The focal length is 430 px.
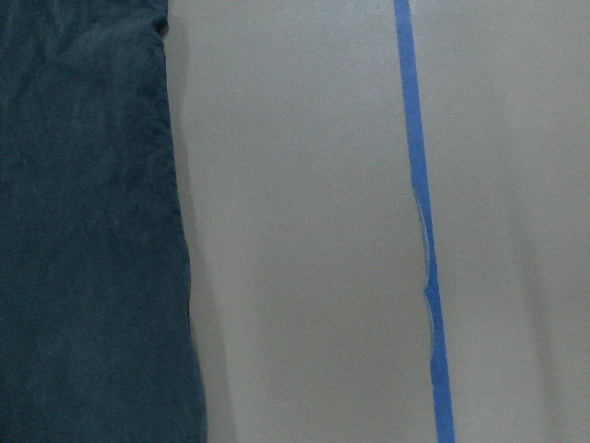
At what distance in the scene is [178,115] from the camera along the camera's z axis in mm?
288

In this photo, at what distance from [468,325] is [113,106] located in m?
0.27

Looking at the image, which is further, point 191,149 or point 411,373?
point 191,149

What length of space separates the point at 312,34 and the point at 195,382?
235mm

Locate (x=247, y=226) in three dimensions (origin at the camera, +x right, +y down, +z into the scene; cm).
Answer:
(-3.1, 0.4, 27.3)

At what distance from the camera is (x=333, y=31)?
0.28 m

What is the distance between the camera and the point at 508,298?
9.89 inches

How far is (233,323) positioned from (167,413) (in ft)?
0.22

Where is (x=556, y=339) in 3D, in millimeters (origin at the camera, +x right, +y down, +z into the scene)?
(150, 69, 246)

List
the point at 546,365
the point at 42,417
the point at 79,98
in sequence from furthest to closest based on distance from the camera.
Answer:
the point at 79,98, the point at 42,417, the point at 546,365

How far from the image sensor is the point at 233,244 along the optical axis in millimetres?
272

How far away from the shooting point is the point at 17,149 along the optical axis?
0.28 m

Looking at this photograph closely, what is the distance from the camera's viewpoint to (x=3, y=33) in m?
0.29

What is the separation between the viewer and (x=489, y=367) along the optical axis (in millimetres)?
247

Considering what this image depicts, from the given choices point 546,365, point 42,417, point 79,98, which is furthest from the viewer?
point 79,98

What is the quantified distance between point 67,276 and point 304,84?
7.81 inches

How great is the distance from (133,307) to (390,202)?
17.4 cm

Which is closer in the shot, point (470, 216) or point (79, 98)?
point (470, 216)

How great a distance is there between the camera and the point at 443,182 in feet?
0.86

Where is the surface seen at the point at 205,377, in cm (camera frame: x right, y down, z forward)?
(-5.6, 9.7, 26.3)

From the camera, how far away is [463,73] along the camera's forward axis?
0.27m

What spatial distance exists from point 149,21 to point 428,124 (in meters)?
0.20
